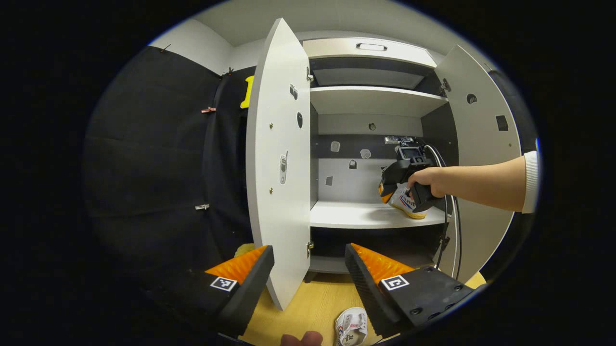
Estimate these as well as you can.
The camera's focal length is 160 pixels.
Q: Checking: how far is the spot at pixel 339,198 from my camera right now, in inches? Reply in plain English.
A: Measured from the camera, the spot at pixel 339,198 is 26.3in away.
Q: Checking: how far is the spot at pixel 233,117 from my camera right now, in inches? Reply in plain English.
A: Measured from the camera, the spot at pixel 233,117 is 33.2in away.
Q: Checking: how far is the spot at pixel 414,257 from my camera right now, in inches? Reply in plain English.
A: Measured from the camera, the spot at pixel 414,257 is 14.8in away.
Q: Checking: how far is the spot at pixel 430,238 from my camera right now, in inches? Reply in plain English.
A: Measured from the camera, the spot at pixel 430,238 is 15.8in away.
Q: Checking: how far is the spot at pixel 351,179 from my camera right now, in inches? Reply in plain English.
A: Measured from the camera, the spot at pixel 351,179 is 25.6in away.
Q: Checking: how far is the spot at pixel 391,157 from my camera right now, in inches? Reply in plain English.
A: Measured from the camera, the spot at pixel 391,157 is 23.6in away.
